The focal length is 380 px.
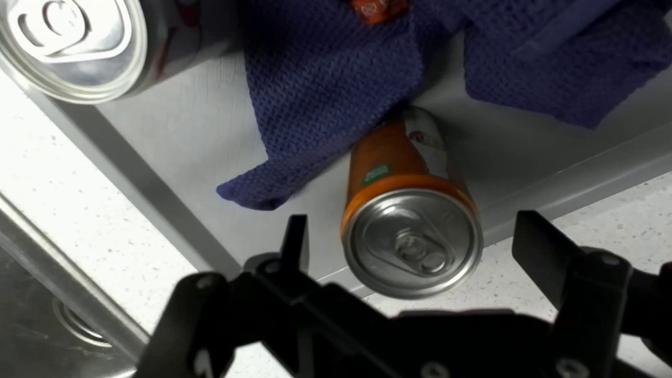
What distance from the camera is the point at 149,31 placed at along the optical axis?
0.122 meters

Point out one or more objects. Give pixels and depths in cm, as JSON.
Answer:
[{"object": "orange can", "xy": [412, 209], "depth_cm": 14.5}]

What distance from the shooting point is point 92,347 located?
571mm

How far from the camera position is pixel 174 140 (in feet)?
0.831

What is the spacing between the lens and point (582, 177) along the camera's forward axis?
23.6cm

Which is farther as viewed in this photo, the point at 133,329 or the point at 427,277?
the point at 133,329

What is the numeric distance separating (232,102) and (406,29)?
0.112 m

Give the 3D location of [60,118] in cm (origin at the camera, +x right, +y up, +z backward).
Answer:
(-17.2, 4.0, -23.6)

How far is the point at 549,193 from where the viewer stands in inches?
9.53

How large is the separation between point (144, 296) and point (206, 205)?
11.9 centimetres

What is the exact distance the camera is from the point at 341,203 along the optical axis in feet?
0.871

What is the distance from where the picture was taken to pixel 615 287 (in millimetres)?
94

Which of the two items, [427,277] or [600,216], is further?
[600,216]

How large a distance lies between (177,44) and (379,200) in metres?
0.093

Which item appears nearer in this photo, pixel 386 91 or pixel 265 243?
pixel 386 91

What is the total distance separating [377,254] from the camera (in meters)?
0.154

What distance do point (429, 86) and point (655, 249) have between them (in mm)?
199

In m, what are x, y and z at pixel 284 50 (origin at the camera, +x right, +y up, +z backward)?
(-0.030, 0.074, -0.212)
